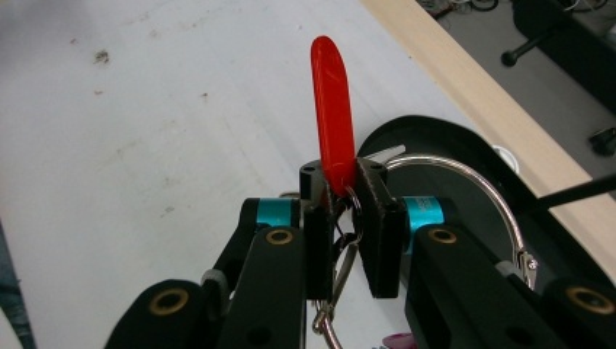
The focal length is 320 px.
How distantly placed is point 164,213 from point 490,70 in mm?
1277

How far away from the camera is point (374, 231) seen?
0.085m

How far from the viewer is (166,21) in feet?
1.418

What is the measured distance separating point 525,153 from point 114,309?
18.73 inches

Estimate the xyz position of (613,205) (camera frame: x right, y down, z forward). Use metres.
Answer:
(0.339, 0.035, 0.347)

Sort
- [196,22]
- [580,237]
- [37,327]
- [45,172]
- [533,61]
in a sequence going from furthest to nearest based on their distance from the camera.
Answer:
[533,61], [196,22], [45,172], [580,237], [37,327]

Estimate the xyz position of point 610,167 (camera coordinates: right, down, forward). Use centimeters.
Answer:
(101.1, -2.1, 104.6)

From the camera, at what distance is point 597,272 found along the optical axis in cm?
28.8

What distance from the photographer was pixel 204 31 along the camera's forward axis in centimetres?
42.4

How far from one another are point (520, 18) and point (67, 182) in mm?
449

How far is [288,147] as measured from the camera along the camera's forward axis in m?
0.364

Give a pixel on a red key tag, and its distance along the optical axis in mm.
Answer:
(333, 109), 118 mm

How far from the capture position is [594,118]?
110.7 cm

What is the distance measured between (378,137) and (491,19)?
1.264 m

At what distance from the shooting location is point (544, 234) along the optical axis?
31.9 cm

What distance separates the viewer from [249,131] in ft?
1.220

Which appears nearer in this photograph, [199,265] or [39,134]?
[199,265]

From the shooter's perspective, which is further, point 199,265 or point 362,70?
point 362,70
